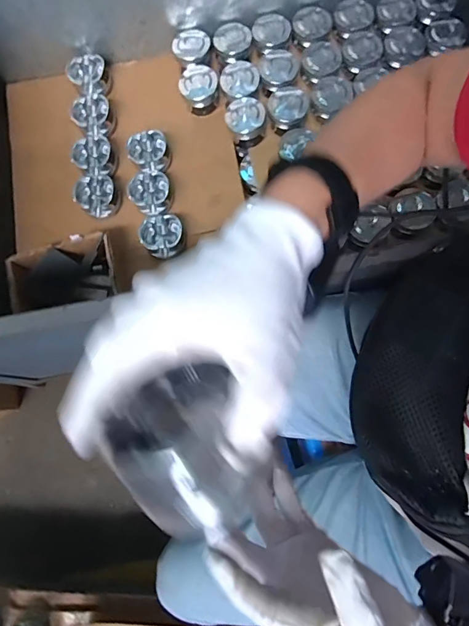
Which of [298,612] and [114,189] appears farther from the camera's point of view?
[114,189]

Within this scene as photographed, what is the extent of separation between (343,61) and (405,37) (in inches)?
5.47

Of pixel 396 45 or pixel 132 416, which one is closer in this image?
pixel 132 416

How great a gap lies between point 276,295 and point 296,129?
72.2 centimetres

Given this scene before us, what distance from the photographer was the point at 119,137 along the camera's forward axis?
88.0 centimetres

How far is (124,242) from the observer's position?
85.6 centimetres

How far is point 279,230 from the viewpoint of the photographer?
212 mm

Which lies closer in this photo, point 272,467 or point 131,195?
point 272,467

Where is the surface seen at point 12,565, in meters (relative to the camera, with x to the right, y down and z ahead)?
(-0.449, 0.510, 0.812)

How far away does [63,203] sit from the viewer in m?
0.890

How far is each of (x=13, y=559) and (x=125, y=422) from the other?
85.8 centimetres

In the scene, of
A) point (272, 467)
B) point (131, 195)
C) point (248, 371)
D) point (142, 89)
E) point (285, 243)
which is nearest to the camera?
point (248, 371)

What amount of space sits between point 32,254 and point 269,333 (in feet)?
2.288

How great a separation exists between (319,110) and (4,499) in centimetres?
116.9

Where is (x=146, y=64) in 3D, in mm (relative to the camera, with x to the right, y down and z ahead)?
(-203, -574, 928)

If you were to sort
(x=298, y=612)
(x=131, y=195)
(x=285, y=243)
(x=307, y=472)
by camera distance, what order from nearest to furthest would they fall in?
(x=285, y=243) < (x=298, y=612) < (x=307, y=472) < (x=131, y=195)

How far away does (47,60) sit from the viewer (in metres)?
0.891

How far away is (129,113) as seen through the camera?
2.947 ft

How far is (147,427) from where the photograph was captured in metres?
0.216

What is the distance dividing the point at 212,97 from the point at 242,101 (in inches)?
3.06

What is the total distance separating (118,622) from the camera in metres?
0.723

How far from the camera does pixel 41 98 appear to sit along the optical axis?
0.923 m

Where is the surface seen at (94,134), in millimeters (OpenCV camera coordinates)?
(-301, -384, 863)
